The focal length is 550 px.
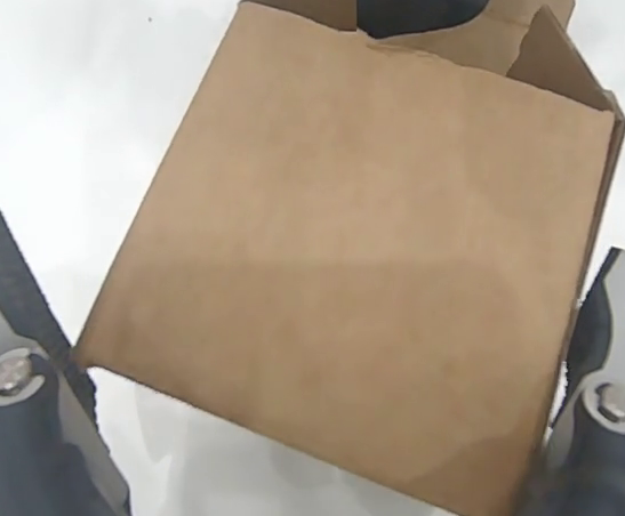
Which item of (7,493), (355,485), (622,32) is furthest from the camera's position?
(622,32)

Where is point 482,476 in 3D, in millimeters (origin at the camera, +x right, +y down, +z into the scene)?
(27, 35, 89)

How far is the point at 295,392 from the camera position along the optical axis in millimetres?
90

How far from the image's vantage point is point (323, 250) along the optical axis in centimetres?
9.5

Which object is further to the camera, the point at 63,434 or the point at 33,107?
the point at 33,107

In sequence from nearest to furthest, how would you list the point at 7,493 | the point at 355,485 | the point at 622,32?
the point at 7,493 → the point at 355,485 → the point at 622,32

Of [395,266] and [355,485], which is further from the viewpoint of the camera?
[355,485]

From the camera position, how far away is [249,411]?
9.0 cm

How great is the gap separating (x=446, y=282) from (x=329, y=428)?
1.22 inches

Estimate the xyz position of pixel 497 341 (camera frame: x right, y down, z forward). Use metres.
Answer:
(0.031, 0.014, 0.091)

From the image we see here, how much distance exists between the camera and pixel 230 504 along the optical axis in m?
0.161

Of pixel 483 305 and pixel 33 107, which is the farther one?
pixel 33 107

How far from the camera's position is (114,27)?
207 millimetres

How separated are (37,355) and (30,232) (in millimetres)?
122

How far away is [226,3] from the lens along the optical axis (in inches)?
8.11

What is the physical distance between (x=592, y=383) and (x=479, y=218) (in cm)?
3.2

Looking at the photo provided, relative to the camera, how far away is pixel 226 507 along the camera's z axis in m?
0.161

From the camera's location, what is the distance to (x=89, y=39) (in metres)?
0.206

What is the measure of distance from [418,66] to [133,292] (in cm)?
6.7

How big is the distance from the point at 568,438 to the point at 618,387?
12 millimetres

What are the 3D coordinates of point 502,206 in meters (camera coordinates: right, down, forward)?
(0.034, -0.009, 0.096)

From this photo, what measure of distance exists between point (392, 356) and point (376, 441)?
0.014 meters

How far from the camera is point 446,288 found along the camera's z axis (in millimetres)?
93
